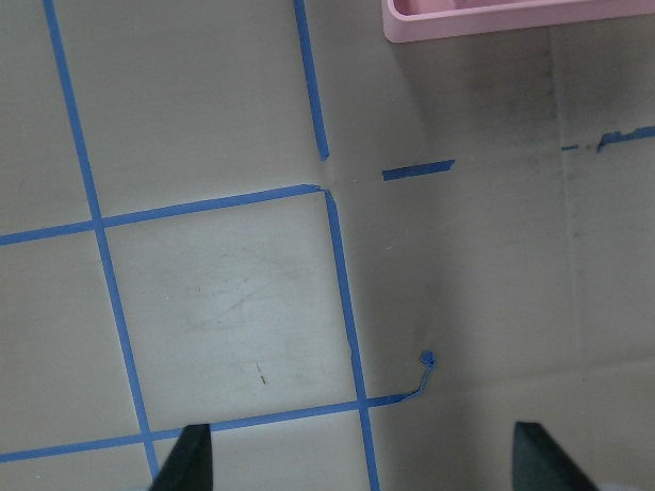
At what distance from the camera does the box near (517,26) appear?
451 mm

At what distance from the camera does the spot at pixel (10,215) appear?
508 mm

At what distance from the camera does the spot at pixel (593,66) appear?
483 mm

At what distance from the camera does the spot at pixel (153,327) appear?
525 mm

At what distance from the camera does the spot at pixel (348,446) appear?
545 mm

